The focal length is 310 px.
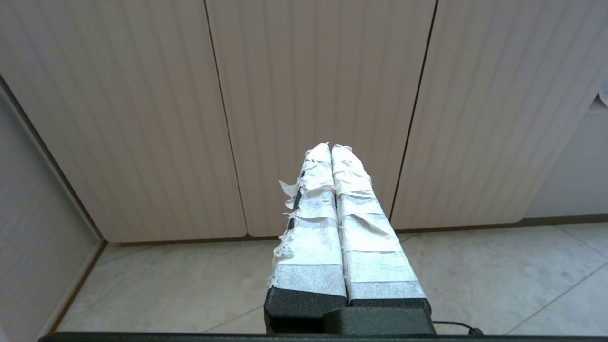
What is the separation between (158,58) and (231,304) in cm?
61.3

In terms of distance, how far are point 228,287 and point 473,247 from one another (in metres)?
0.74

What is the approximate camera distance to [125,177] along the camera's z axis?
77.4 cm

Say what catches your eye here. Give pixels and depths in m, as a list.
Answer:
- doors (313,95): 0.662 m

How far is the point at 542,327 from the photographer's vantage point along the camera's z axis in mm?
750

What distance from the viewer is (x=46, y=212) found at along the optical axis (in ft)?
2.53

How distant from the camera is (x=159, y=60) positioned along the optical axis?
1.962 ft

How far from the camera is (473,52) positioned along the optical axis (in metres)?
0.62

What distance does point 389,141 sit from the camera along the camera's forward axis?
0.75 metres

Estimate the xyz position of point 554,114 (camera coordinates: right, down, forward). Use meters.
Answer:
(0.593, -0.143, 0.725)

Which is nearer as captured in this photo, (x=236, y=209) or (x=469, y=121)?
(x=469, y=121)

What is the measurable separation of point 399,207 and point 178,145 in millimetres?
617

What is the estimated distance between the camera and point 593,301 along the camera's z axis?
0.80 meters

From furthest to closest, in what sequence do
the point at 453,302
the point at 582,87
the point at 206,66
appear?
the point at 453,302 > the point at 582,87 > the point at 206,66

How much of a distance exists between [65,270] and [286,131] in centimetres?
70.5

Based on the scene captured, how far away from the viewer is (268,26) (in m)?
0.57

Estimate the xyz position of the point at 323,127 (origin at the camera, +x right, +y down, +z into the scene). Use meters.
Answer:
(0.046, -0.109, 0.713)

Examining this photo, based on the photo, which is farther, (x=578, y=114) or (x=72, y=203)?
(x=72, y=203)
